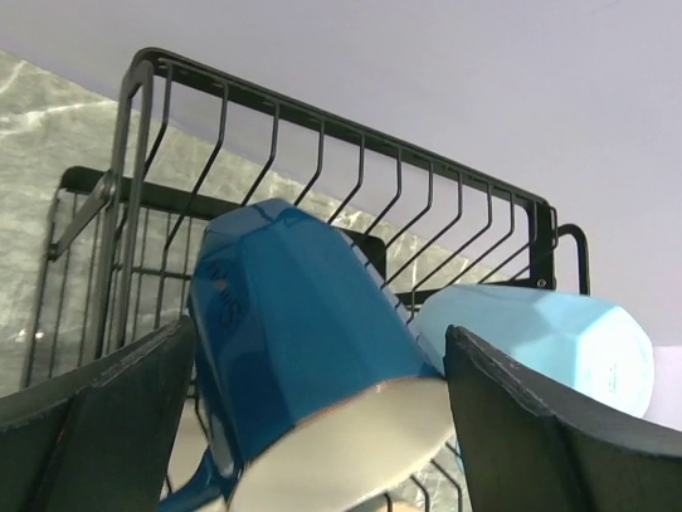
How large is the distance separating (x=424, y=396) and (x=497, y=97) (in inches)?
10.04

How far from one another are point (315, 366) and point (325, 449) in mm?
34

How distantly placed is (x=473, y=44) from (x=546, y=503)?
0.930 ft

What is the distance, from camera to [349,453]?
163 millimetres

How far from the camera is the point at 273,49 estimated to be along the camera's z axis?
0.33m

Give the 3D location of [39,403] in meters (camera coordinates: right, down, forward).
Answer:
(-0.052, 0.025, 0.083)

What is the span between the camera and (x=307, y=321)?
0.490 ft

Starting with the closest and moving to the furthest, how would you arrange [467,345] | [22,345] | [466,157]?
[467,345]
[22,345]
[466,157]

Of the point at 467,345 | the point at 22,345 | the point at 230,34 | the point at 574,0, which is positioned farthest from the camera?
the point at 22,345

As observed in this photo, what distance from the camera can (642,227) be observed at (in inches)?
18.83

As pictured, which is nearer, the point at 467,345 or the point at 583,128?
the point at 467,345

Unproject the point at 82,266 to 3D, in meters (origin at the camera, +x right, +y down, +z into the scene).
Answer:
(-0.202, 0.008, 0.381)

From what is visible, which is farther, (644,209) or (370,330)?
(644,209)

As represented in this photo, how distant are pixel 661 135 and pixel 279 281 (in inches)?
12.63

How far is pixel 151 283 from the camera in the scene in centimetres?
40.7

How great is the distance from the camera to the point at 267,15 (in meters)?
0.31

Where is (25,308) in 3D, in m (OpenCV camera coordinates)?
(-0.232, 0.039, 0.356)

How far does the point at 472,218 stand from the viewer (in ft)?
1.74

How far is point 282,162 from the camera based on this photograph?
47.9 centimetres

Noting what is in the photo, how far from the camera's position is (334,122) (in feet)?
0.78

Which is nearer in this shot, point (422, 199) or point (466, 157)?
point (466, 157)

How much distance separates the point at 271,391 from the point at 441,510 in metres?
0.51

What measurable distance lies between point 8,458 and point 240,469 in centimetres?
7.6
